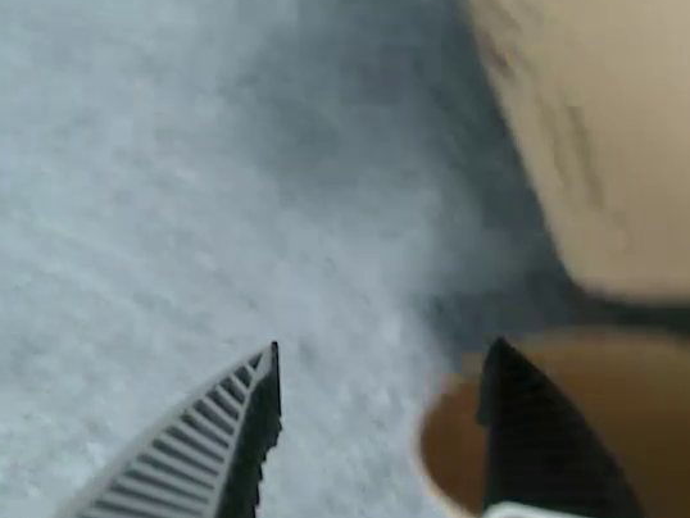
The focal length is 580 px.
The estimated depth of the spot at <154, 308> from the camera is 6.0 inches.
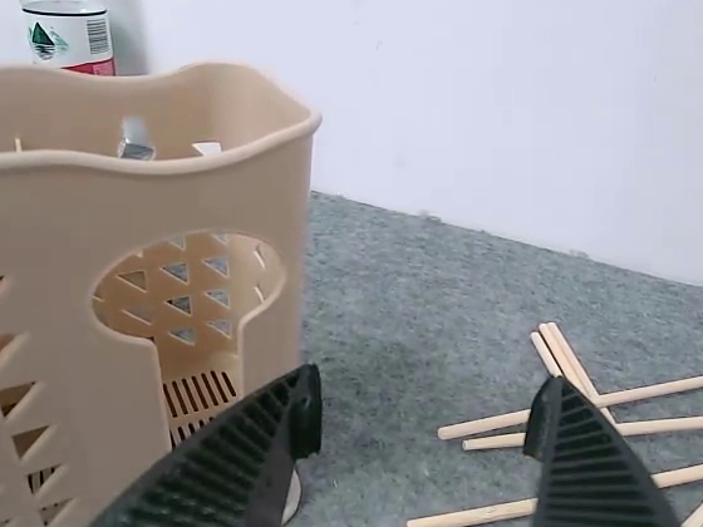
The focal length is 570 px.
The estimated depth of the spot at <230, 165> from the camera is 5.4 inches.
